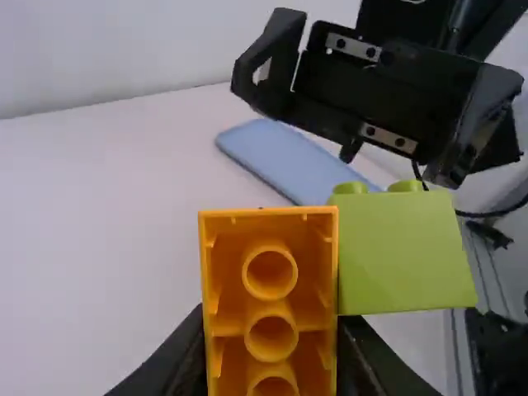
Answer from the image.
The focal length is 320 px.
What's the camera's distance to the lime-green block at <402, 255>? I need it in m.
The depth is 0.078 m.
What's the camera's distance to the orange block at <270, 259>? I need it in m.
The depth is 0.083 m.
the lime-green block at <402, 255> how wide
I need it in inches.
Maybe 1.2 in.
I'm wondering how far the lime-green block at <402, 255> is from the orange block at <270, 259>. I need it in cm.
3.2 cm or so.
